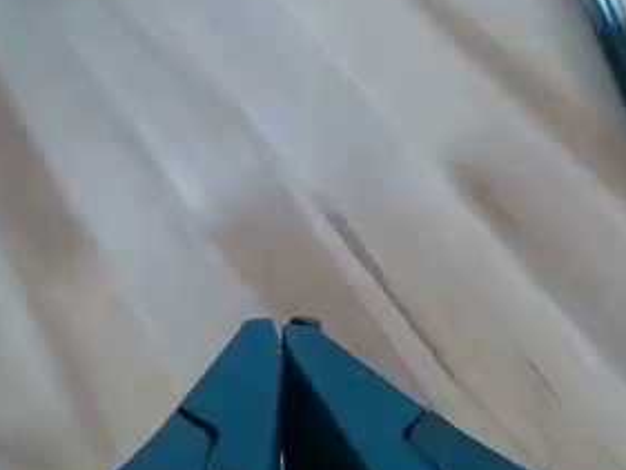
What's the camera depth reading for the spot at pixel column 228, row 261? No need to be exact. 30 cm
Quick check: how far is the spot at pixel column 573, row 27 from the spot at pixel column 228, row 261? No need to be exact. 17 cm
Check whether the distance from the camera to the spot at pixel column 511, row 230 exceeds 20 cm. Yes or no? yes
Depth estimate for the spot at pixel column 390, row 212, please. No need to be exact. 29 cm
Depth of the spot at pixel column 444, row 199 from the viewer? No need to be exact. 29 cm
